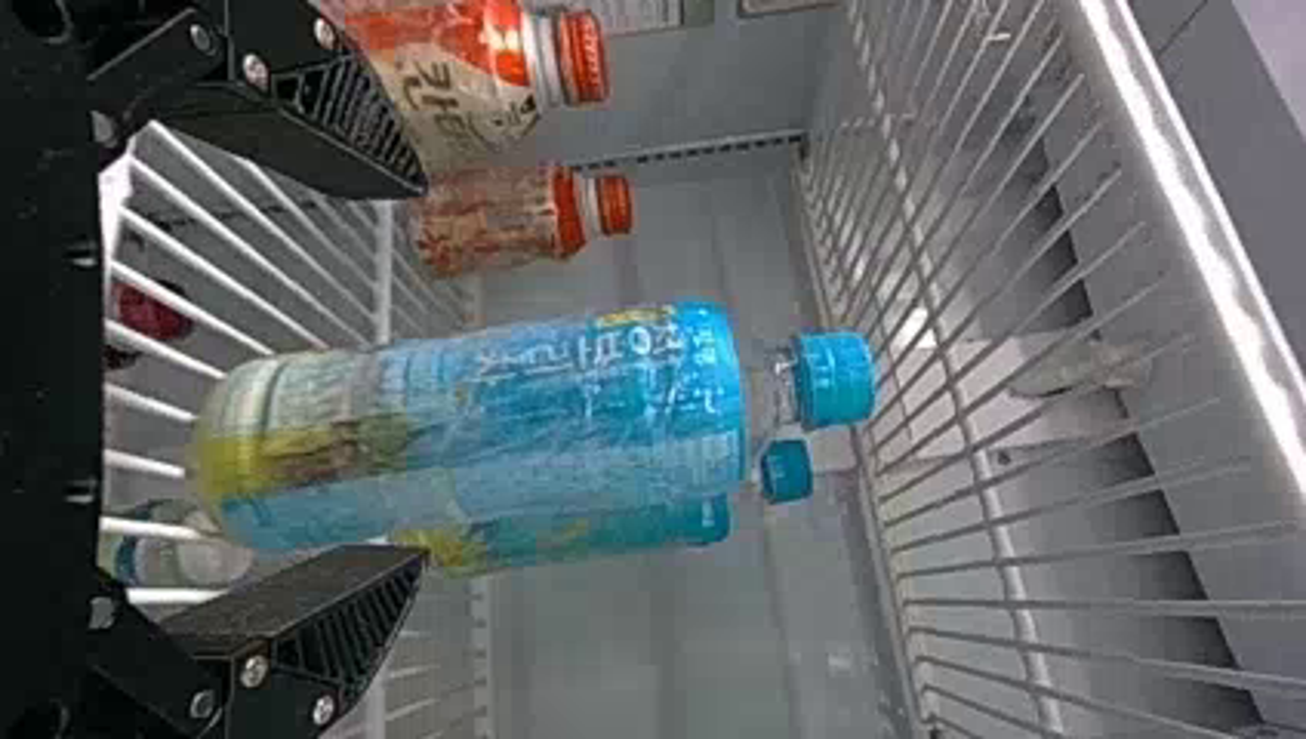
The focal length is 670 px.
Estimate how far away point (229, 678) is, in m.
0.10
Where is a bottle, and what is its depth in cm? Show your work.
Location: (497, 220)
Endpoints: (414, 230), (630, 194)
Apparent size = sqrt((630 - 414)^2 + (230 - 194)^2) = 219 px
True size ≈ 12.8 cm
Distance from the camera = focal length * true size / apparent size = 670 * 12.8 / 219 = 39.2 cm
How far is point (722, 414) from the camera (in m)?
0.19
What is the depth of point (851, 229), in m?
0.44
